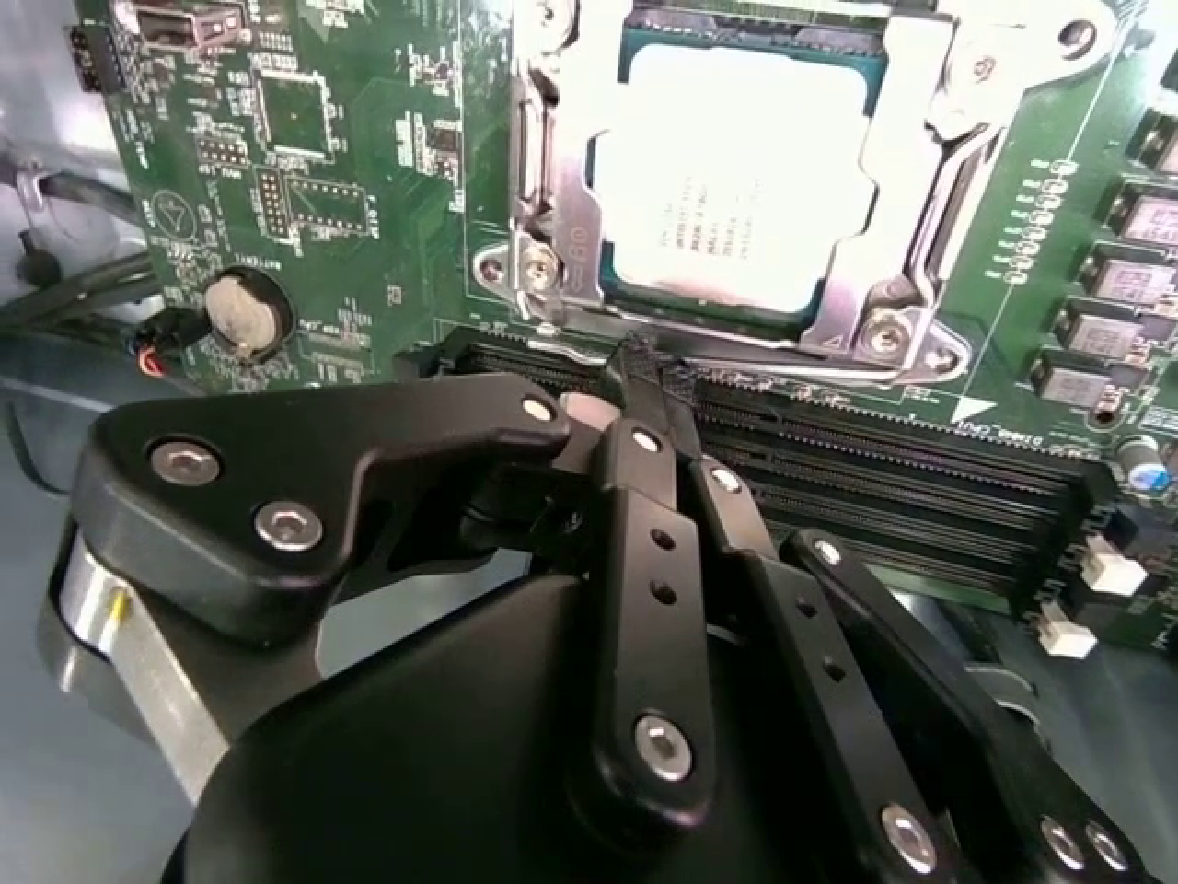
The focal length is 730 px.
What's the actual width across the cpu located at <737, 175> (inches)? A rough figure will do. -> It's about 2 inches across.
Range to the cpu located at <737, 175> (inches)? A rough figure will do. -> It's 5 inches away.
